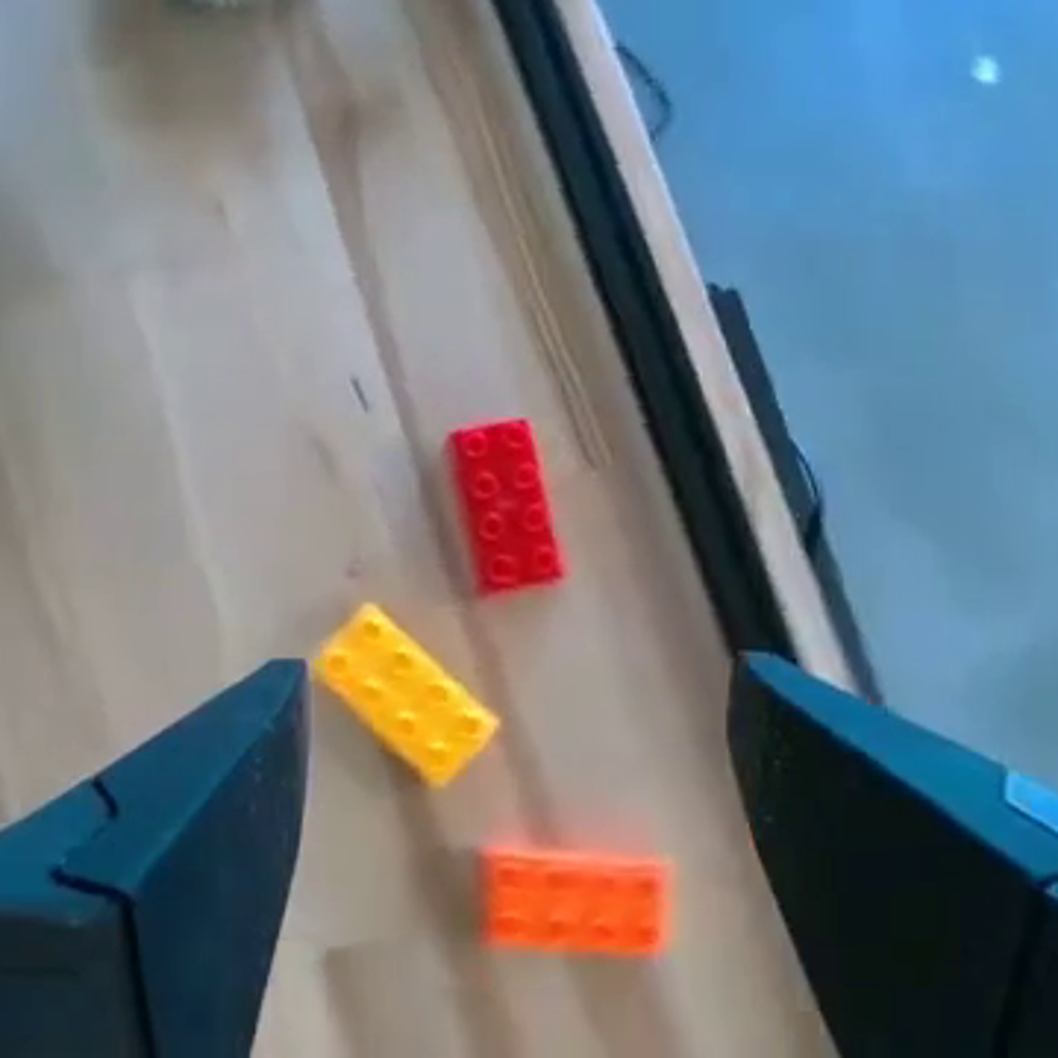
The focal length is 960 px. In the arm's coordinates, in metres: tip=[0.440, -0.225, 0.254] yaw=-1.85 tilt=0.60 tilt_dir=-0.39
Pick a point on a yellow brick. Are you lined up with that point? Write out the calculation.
Yellow brick: at (430, 721)
Where the gripper would land if lowered straight down: (419, 740)
Error right in the picture ~ 0.004 m
Error up in the picture ~ 0.006 m
Picture right, in the arm's axes = (cos(yaw), sin(yaw)) = (cos(-1.85), sin(-1.85)) = (-0.276, -0.961)
Picture up, in the arm's axes = (-sin(yaw), cos(yaw)) = (0.961, -0.276)
Move = error right * picture right + error up * picture up = 0.004 * (-0.276, -0.961) + 0.006 * (0.961, -0.276) = (0.005, -0.005) m
Goal = tip + move = (0.440, -0.225) + (0.005, -0.005) = (0.445, -0.230) m
Distance to move = sqrt(0.005**2 + (-0.005)**2) = 0.007 m
Lined up (within 0.02 m)? 0.007 < 0.02, so yes
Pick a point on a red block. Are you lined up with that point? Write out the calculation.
Red block: at (495, 451)
Where the gripper would land if lowered straight down: (419, 740)
Error right in the picture ~ 0.028 m
Error up in the picture ~ 0.108 m
Picture right, in the arm's axes = (cos(yaw), sin(yaw)) = (cos(-1.85), sin(-1.85)) = (-0.276, -0.961)
Picture up, in the arm's axes = (-sin(yaw), cos(yaw)) = (0.961, -0.276)
Move = error right * picture right + error up * picture up = 0.028 * (-0.276, -0.961) + 0.108 * (0.961, -0.276) = (0.096, -0.057) m
Goal = tip + move = (0.440, -0.225) + (0.096, -0.057) = (0.536, -0.282) m
Distance to move = sqrt(0.096**2 + (-0.057)**2) = 0.112 m
Lined up (within 0.02 m)? 0.112 >= 0.02, so no
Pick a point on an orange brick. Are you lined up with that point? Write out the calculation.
Orange brick: at (574, 900)
Where the gripper would land if lowered straight down: (419, 740)
Error right in the picture ~ 0.055 m
Error up in the picture ~ -0.055 m
Picture right, in the arm's axes = (cos(yaw), sin(yaw)) = (cos(-1.85), sin(-1.85)) = (-0.276, -0.961)
Picture up, in the arm's axes = (-sin(yaw), cos(yaw)) = (0.961, -0.276)
Move = error right * picture right + error up * picture up = 0.055 * (-0.276, -0.961) + (-0.055) * (0.961, -0.276) = (-0.068, -0.038) m
Goal = tip + move = (0.440, -0.225) + (-0.068, -0.038) = (0.372, -0.263) m
Distance to move = sqrt((-0.068)**2 + (-0.038)**2) = 0.078 m
Lined up (within 0.02 m)? 0.078 >= 0.02, so no
